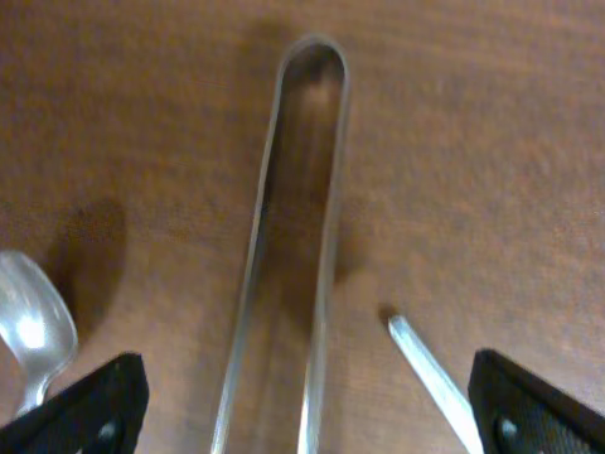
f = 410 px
The gap from the gripper tips to the large metal spoon @ column 30, row 317 is around 8.6 cm.
